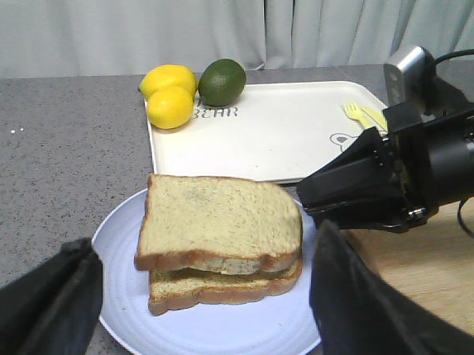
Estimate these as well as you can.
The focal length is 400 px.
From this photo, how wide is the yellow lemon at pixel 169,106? 6.5 cm
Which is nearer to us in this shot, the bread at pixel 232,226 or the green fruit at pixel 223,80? The bread
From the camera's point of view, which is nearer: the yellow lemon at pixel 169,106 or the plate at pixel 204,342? The plate
